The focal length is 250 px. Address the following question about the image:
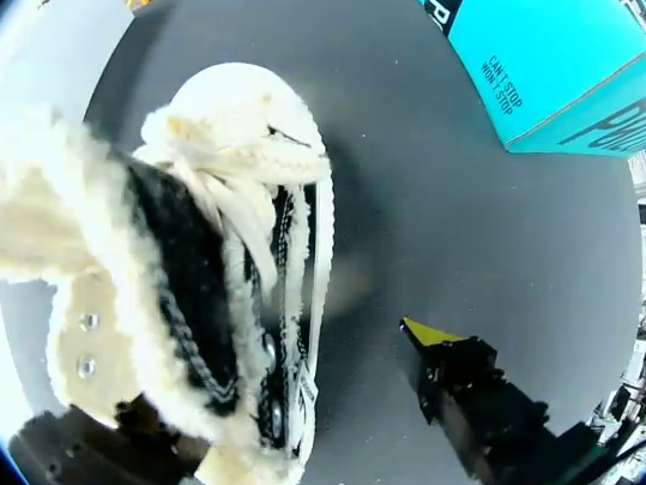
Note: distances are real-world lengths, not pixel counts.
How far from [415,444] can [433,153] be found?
0.214m

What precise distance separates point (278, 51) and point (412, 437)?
0.312 m

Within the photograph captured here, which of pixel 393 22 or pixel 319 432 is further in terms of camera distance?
pixel 393 22

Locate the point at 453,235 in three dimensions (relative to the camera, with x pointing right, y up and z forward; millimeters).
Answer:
(83, 4, 146)

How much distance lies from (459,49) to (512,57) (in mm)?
67

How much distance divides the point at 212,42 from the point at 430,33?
20.2cm

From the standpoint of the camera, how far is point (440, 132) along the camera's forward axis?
15.1 centimetres

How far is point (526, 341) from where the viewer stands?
0.463ft

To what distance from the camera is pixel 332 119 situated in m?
0.151

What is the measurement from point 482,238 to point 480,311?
0.165 ft

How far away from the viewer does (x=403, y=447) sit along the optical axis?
135 mm

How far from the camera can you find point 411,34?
6.24 inches

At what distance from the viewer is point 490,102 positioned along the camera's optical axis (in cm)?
14.3

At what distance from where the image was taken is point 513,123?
0.128 metres

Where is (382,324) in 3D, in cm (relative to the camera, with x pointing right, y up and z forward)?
(3.5, -4.9, 14.2)

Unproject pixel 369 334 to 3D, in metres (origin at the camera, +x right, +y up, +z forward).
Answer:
(0.027, -0.055, 0.142)

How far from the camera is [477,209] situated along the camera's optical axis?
5.82 inches

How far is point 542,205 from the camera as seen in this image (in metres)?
0.149

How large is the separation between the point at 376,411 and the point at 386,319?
2.61 inches
